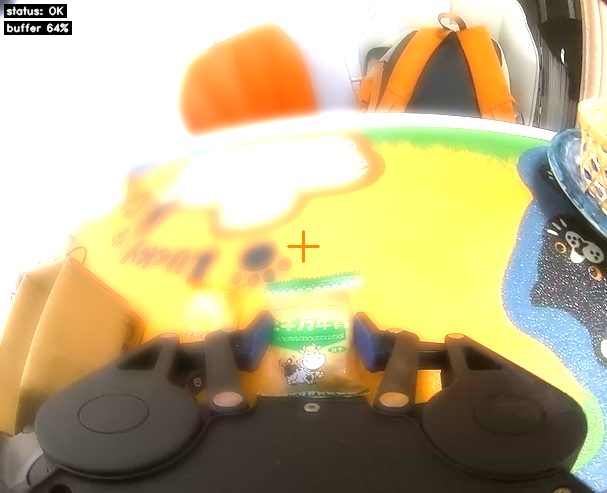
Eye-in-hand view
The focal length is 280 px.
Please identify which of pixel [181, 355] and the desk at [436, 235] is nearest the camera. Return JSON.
{"estimate": "pixel [181, 355]"}
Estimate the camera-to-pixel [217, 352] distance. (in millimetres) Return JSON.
{"estimate_mm": 80}
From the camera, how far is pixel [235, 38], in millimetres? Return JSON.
{"estimate_mm": 779}
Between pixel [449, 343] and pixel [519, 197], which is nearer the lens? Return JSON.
{"estimate": "pixel [449, 343]"}
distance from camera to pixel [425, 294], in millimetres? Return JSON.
{"estimate_mm": 169}
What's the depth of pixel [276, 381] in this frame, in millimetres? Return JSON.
{"estimate_mm": 124}
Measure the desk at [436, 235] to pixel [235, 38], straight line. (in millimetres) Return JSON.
{"estimate_mm": 1014}
